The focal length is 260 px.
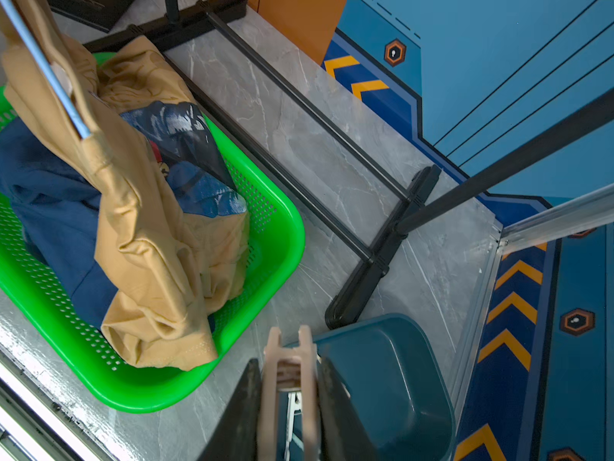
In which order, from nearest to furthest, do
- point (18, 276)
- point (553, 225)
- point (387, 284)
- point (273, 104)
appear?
point (18, 276) → point (387, 284) → point (273, 104) → point (553, 225)

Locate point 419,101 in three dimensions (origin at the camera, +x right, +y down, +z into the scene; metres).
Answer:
(0.240, -0.260, 0.570)

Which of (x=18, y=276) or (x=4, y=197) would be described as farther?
(x=4, y=197)

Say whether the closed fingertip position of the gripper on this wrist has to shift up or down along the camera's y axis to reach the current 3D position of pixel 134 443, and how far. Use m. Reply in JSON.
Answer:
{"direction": "down", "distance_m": 0.174}

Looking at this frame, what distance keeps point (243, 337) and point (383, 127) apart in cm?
51.1

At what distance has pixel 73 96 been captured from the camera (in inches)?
4.82

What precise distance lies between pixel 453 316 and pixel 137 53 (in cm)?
62.1

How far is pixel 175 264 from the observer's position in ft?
0.512

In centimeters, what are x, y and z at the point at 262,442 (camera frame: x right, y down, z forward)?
(-1.2, 5.1, 6.7)

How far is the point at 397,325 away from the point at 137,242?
357 millimetres

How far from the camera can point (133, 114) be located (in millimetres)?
284

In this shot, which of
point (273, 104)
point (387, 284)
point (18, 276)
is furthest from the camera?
point (273, 104)

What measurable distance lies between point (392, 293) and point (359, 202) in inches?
6.50

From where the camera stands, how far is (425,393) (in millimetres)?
379

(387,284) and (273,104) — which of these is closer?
(387,284)

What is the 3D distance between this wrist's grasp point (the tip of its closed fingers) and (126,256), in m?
0.120

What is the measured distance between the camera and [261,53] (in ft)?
1.830

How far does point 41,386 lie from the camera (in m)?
0.273

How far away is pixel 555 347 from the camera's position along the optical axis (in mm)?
432

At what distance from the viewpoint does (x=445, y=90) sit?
1.734 ft

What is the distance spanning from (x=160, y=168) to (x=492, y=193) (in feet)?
2.232

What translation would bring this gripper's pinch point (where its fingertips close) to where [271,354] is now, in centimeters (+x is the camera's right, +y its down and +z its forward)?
(-0.9, -0.2, 0.9)

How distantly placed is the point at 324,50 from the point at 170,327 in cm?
64.1

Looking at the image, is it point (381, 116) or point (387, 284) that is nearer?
point (387, 284)

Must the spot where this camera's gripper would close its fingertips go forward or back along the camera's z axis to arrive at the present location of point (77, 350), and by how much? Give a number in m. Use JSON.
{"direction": "forward", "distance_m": 0.123}

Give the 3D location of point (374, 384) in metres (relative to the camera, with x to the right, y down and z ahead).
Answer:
(0.096, 0.209, 0.390)

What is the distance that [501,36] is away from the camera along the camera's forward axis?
1.433ft
